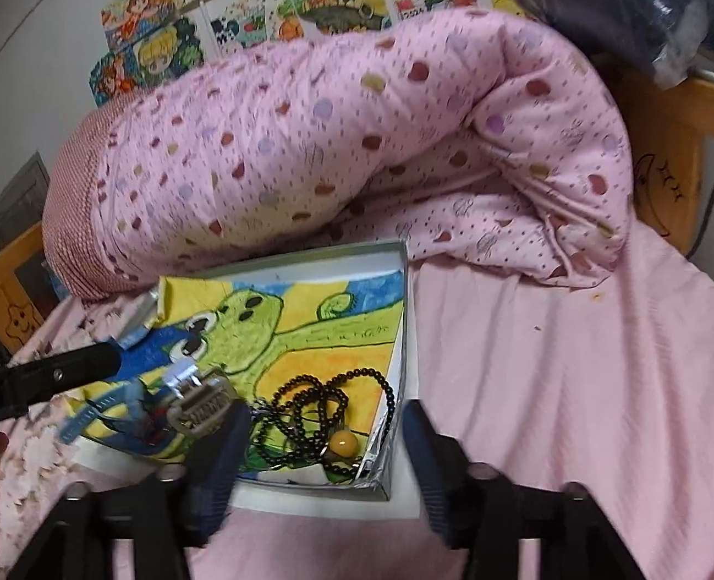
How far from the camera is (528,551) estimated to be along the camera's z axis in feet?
0.39

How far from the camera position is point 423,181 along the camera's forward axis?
1.189ft

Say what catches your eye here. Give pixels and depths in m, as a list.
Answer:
- black beads [315, 405]: 0.246 m
- yellow bead [343, 441]: 0.194 m

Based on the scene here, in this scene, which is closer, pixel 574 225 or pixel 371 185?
pixel 574 225

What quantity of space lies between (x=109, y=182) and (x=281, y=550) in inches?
21.00

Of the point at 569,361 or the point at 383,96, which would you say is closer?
the point at 569,361

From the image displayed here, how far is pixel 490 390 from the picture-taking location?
219 mm

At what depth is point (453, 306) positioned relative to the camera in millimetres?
303

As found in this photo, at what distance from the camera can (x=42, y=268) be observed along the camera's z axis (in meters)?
1.22

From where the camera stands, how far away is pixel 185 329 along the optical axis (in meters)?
0.38

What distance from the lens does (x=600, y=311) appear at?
0.23 m

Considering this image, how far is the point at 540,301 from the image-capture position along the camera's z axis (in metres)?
0.27

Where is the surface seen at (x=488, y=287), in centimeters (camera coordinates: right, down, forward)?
(12.7, -0.4, 31.0)

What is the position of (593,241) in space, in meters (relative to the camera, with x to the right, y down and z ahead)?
(0.210, -0.047, 0.245)

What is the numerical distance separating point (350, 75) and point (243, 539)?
36.3cm

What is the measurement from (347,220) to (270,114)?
16.2 centimetres

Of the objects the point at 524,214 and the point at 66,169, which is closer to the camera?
the point at 524,214

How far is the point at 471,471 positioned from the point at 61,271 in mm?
713
